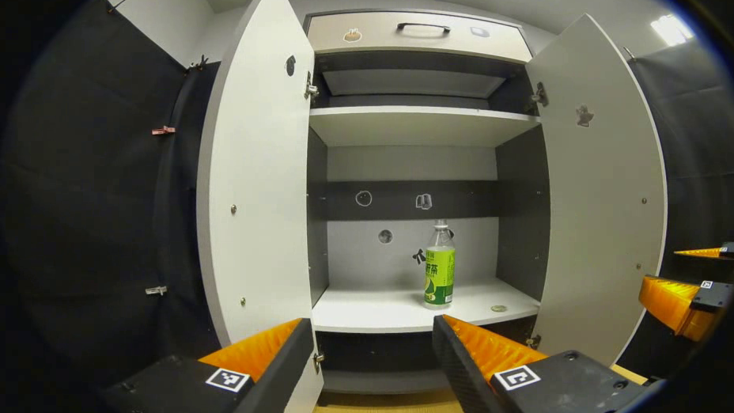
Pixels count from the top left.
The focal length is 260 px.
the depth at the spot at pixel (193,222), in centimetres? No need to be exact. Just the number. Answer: 82
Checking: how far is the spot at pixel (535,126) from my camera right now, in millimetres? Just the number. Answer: 452
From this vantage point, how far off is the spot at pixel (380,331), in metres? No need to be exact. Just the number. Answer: 0.41
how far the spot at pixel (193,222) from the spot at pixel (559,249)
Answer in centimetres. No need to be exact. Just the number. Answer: 114
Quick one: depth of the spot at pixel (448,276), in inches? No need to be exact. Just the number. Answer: 19
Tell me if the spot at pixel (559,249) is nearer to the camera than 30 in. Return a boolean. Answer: True
